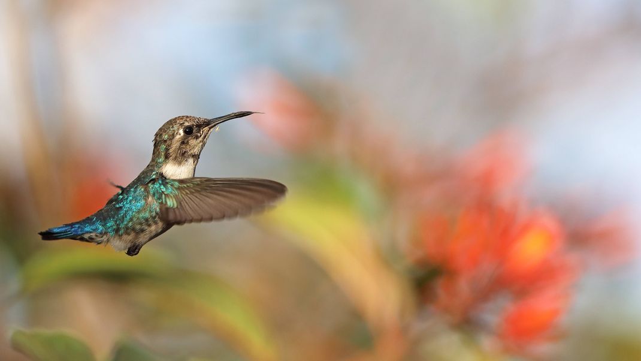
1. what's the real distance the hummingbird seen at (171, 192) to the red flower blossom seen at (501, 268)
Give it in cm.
16.8 cm
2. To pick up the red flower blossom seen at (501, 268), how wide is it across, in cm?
5.9 cm
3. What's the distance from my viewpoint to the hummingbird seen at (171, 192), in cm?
24.0 cm
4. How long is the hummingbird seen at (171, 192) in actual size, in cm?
5.5 cm
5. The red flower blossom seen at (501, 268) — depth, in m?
0.373 m
